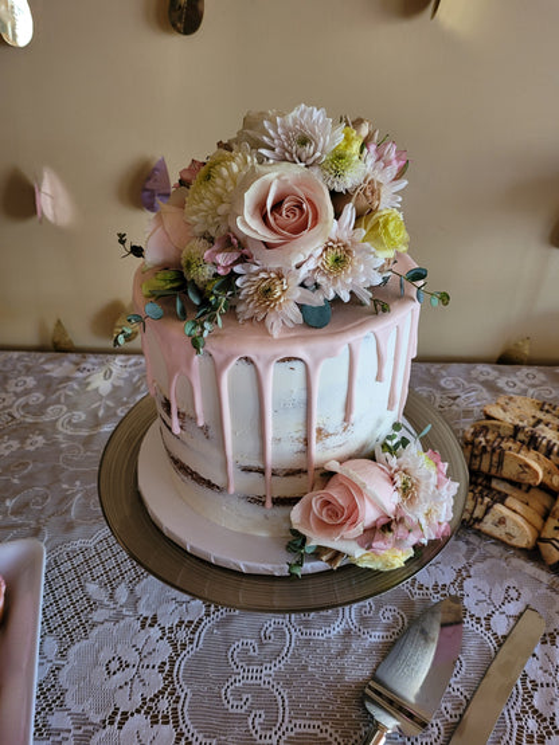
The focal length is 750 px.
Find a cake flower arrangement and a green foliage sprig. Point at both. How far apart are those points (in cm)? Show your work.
Cake flower arrangement: pixel (278, 227), depth ~ 49.0 cm
Green foliage sprig: pixel (208, 309), depth ~ 51.1 cm
Offset across the image ~ 7.1 cm
Depth offset = 51.1 - 49.0 = 2.1 cm
Distance = sqrt(offset across the image**2 + depth offset**2) = sqrt(7.1**2 + 2.1**2) = 7.4 cm
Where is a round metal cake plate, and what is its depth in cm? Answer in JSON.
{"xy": [243, 584], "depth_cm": 57.4}
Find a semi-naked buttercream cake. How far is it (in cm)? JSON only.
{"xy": [290, 338], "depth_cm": 50.7}
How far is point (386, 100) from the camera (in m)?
0.803
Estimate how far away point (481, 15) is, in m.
0.754
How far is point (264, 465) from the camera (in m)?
0.561
